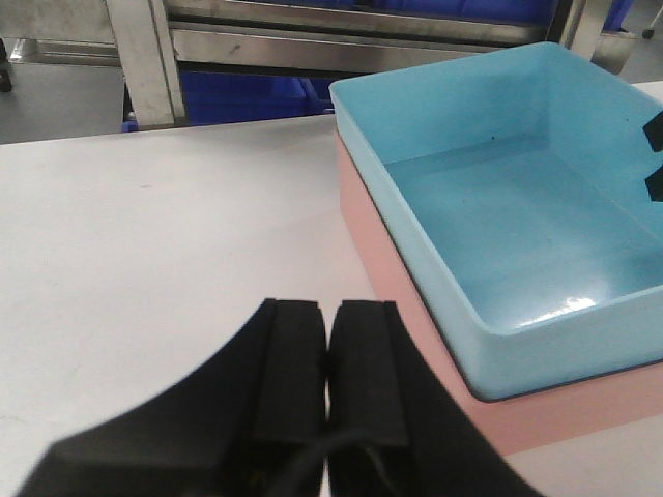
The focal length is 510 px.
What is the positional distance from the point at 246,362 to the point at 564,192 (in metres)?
0.470

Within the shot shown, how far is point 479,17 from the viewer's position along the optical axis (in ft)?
2.185

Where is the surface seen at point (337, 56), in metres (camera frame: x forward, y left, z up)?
(0.596, -0.020, 0.197)

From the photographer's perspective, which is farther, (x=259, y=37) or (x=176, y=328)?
(x=259, y=37)

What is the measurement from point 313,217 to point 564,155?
0.260 metres

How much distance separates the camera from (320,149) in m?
0.578

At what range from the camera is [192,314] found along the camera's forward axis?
41.5 cm

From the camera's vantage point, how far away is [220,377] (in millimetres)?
82

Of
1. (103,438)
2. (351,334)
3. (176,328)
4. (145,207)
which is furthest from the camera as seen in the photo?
(145,207)

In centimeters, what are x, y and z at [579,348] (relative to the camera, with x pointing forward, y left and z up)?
(25.5, -12.9, -6.1)

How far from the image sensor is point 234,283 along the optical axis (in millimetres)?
439

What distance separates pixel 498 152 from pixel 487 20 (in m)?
0.234

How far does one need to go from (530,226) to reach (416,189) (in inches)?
4.26

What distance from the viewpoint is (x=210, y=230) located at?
0.481m

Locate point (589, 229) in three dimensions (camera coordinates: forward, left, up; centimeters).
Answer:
(45.1, -23.7, -0.4)

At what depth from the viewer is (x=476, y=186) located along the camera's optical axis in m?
0.497

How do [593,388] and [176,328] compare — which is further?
[176,328]

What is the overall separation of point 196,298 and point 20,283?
0.147m

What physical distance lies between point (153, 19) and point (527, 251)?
42.4 cm

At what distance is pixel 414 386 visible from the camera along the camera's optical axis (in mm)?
86

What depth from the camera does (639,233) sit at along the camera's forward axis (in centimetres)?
44.5

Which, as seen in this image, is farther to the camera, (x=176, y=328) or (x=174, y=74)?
(x=174, y=74)

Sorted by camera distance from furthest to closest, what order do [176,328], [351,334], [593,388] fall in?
[176,328] > [593,388] > [351,334]
